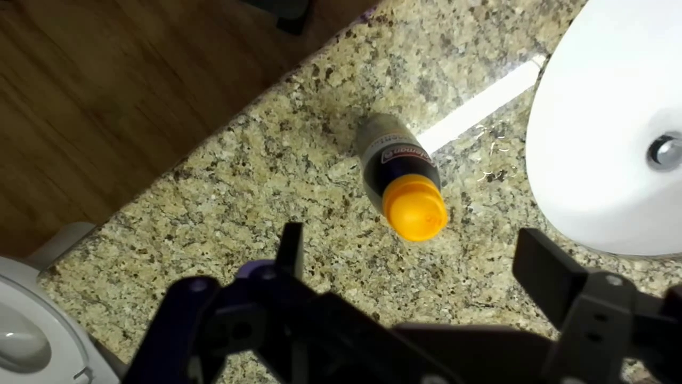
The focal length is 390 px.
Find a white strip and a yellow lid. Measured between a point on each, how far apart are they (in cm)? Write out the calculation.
White strip: pixel (519, 80), depth: about 37.7 cm
Yellow lid: pixel (415, 212), depth: about 21.1 cm
Difference in the image plane: about 17.8 cm
Depth difference = 37.7 - 21.1 = 16.6 cm
Straight-line distance = sqrt(difference in the image plane^2 + depth difference^2) = sqrt(17.8^2 + 16.6^2) = 24.3 cm
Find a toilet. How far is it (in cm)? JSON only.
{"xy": [50, 353], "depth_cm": 106.3}
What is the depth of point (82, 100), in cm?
123.5
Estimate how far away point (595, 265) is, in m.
0.441
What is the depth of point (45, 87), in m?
1.220
